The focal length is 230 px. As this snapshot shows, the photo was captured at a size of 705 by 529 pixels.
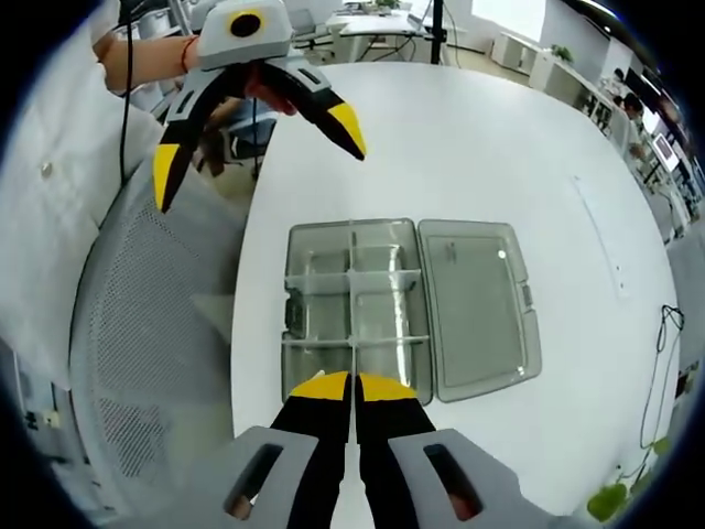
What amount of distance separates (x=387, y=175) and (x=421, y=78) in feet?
1.305

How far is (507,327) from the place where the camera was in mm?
182

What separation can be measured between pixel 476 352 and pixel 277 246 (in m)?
0.237

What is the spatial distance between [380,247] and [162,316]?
243 mm

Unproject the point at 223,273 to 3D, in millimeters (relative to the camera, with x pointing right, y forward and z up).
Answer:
(-158, 253, -5)

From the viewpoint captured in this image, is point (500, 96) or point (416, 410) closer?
point (416, 410)

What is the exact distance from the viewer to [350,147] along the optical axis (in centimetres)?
16.1

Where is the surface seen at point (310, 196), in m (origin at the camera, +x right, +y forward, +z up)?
(-0.055, 0.285, 0.094)

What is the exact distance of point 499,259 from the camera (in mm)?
206

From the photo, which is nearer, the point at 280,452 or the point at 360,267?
the point at 280,452

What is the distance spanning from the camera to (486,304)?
19.2cm

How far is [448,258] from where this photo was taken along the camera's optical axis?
209 mm

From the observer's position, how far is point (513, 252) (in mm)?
204

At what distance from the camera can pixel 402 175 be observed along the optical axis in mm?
288

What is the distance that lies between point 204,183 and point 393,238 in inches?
9.25

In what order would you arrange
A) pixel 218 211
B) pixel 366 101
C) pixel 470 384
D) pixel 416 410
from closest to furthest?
pixel 416 410
pixel 470 384
pixel 218 211
pixel 366 101

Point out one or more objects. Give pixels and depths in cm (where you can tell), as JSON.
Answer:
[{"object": "box", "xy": [290, 319], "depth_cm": 18.7}, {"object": "grey mesh chair", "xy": [143, 365]}]

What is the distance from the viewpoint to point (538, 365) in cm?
15.7
